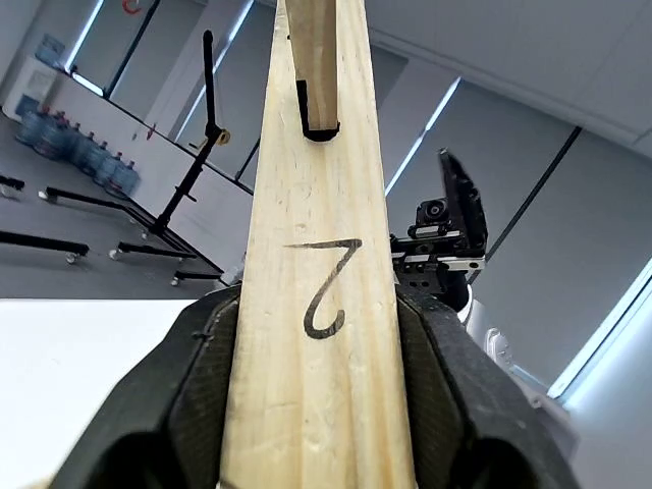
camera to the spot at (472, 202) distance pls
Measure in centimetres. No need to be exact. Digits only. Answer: 22
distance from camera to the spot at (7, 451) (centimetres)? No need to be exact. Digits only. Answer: 26
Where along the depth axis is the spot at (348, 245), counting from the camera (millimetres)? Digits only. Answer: 86
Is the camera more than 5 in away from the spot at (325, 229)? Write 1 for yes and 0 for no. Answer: 0
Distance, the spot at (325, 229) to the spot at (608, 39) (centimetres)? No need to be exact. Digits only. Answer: 228
